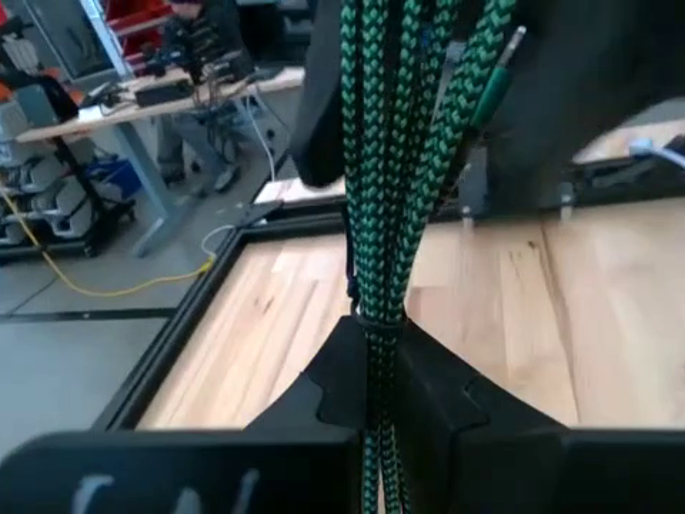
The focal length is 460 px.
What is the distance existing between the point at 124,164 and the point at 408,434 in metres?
3.553

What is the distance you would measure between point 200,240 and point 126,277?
1.440 feet

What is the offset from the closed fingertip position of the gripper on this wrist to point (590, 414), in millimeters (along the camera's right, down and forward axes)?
(169, 93, 222)

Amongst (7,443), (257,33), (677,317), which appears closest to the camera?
(257,33)

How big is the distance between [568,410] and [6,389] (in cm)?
234.2

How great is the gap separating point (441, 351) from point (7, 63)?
2.997 metres

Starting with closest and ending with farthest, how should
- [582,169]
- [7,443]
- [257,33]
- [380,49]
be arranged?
[380,49], [257,33], [582,169], [7,443]

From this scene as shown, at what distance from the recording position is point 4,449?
5.473 feet

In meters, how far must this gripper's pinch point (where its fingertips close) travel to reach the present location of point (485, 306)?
0.360

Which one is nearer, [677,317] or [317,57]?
[317,57]

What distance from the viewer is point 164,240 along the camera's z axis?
2.708 metres

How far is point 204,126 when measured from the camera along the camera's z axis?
9.209ft

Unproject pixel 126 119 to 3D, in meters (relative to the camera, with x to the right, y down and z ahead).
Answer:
(-0.957, -0.609, 2.029)

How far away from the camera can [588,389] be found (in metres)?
0.348

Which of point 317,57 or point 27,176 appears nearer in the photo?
point 317,57

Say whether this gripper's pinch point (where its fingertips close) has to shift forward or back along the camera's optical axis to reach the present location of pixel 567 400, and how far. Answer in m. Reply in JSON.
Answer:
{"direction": "forward", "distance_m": 0.235}

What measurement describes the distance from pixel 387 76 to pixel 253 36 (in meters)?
0.107

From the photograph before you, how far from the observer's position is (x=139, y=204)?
3269mm

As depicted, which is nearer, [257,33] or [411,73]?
[411,73]

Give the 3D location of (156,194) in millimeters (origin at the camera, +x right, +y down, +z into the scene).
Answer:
(-1154, -384, 2845)

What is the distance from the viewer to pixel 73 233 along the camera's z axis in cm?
271.9

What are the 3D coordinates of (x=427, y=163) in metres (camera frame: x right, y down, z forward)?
(0.016, -0.017, 0.085)

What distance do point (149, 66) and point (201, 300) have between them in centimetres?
185.0

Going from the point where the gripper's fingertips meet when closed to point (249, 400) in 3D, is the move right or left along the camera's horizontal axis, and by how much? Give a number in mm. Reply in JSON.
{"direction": "left", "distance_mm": 96}

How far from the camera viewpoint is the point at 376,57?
3.14 inches

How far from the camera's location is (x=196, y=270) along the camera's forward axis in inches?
91.92

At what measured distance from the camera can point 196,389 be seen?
462mm
